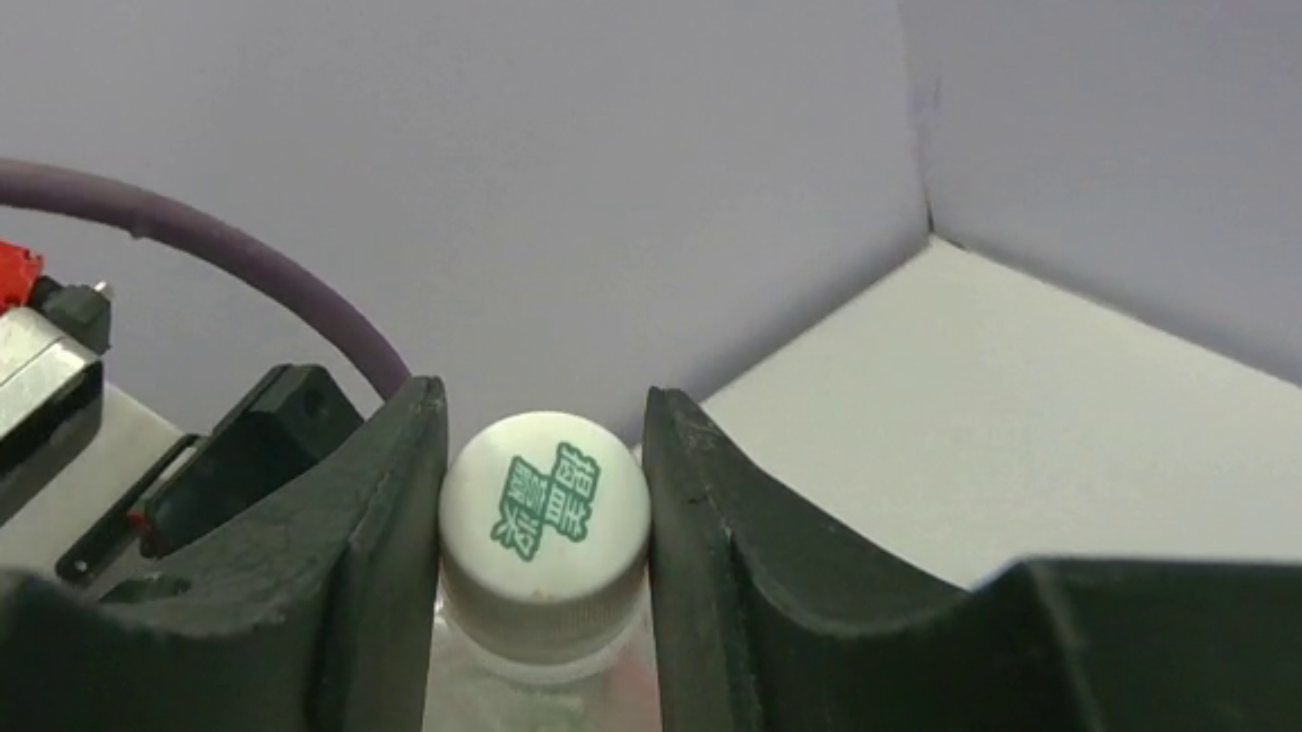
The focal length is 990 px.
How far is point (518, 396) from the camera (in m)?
0.791
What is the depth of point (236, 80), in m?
0.598
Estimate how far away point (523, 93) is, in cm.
69.7
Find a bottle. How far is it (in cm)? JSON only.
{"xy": [548, 660], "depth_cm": 13.6}
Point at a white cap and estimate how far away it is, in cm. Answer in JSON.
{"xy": [541, 498], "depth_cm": 13.4}
